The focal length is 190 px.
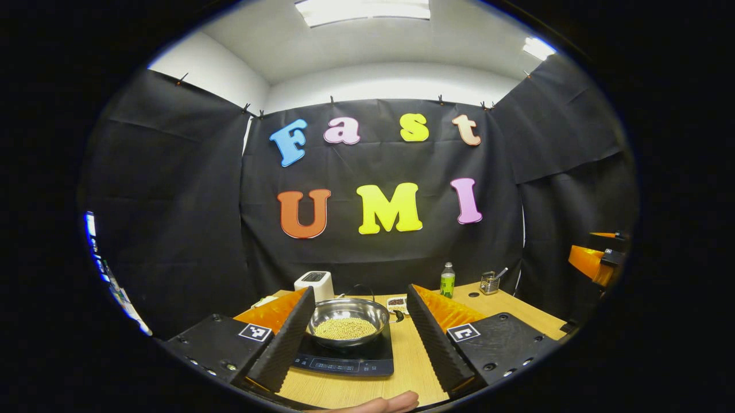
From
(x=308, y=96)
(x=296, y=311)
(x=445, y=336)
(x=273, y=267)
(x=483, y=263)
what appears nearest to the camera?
(x=445, y=336)

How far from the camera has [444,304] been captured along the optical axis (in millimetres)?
99

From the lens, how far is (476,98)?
1.057 meters

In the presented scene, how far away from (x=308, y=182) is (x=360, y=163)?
33.7cm

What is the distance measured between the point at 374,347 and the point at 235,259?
923 millimetres

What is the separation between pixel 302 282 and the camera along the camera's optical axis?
2.156 feet

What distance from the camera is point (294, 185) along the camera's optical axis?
104.4 centimetres

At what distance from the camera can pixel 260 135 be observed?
1.072 metres

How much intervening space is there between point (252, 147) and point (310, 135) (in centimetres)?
44.0

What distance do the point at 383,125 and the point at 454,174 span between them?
1.861ft

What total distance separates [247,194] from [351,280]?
0.885 meters

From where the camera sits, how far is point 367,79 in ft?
4.395

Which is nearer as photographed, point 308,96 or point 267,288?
point 267,288

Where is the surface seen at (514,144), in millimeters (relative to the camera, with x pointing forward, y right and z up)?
(835, 983, 495)

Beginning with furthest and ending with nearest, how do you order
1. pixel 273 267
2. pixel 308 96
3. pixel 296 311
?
pixel 308 96 > pixel 273 267 > pixel 296 311

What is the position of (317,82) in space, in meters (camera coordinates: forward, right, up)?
(1.417, -0.503, 1.514)

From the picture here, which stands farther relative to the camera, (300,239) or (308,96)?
(308,96)

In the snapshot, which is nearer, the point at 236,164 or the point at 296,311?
the point at 296,311

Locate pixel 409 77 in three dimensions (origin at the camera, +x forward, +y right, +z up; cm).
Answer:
(127.4, 41.7, 144.8)

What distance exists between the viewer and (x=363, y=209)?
3.320ft

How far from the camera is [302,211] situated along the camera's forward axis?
1027 mm

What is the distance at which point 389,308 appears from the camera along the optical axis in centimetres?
65.3

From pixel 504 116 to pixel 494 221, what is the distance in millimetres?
870
